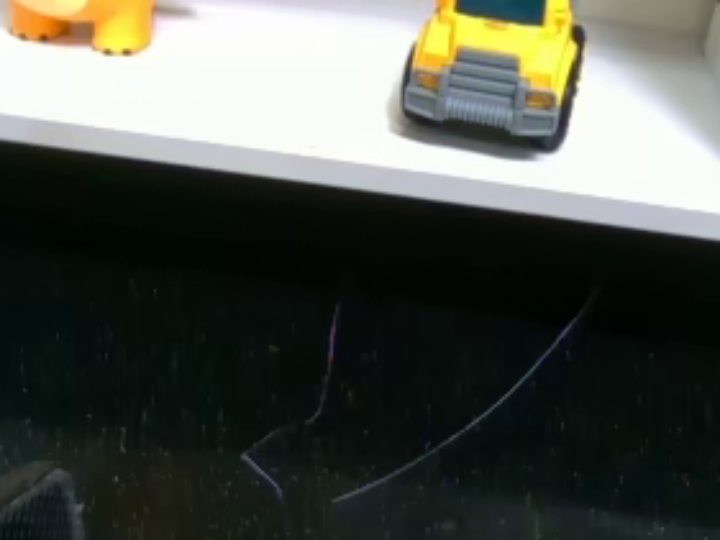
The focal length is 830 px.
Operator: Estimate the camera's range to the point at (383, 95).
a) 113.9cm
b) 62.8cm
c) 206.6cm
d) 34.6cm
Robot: d
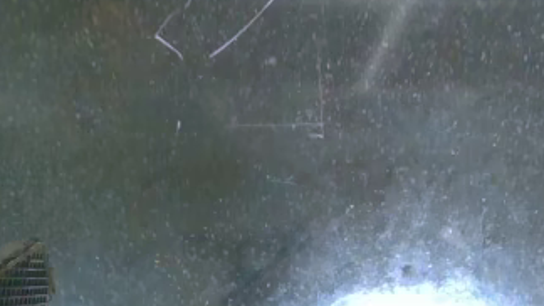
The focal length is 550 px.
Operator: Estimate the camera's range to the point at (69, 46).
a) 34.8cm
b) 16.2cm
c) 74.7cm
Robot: a
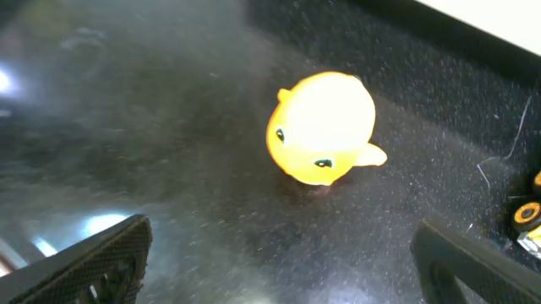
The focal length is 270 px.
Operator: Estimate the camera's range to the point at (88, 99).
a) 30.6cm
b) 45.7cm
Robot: a
